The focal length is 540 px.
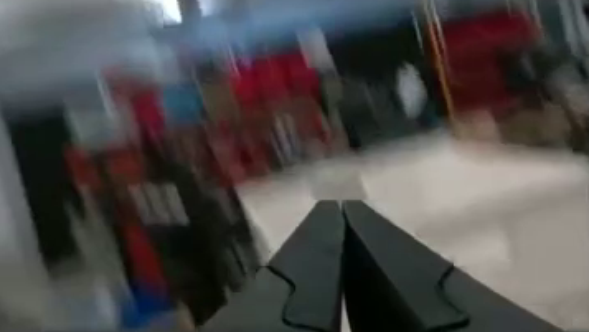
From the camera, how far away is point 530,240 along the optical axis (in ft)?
1.55

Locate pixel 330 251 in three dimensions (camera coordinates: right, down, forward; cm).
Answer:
(0.5, 1.3, 8.0)

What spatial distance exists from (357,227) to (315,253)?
0.045 ft

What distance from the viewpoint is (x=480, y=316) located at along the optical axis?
0.06 m

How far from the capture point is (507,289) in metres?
0.47

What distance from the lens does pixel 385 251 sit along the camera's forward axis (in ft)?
0.27

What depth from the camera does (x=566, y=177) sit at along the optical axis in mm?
475

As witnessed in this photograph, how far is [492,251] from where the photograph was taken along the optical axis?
46.6cm

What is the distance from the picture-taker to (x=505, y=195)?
0.46 m

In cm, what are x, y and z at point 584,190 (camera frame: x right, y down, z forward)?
(25.8, 2.1, 47.9)

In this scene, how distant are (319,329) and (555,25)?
4225 mm

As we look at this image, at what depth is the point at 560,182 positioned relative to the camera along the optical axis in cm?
47.2

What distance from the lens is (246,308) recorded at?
6.4 centimetres

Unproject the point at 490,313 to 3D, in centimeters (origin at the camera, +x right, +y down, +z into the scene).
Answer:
(2.3, 1.7, 6.3)
